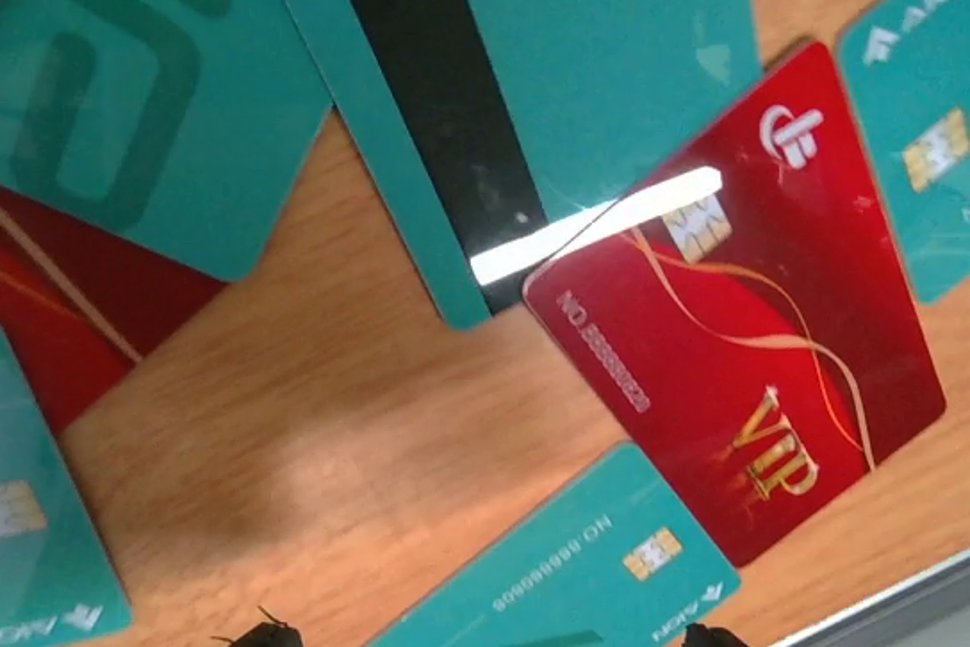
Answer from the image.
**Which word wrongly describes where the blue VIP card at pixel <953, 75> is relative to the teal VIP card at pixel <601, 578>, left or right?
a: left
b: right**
a

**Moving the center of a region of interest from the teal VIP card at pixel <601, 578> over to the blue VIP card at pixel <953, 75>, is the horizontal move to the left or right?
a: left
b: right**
b

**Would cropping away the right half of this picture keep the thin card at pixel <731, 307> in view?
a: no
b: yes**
a

